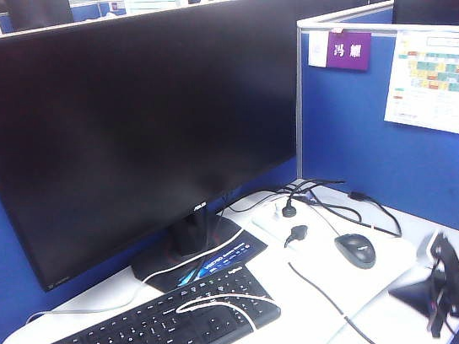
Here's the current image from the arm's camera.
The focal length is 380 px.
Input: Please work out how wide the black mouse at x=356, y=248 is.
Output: 8.8 centimetres.
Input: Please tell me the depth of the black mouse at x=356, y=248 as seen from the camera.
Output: 78.5 centimetres.
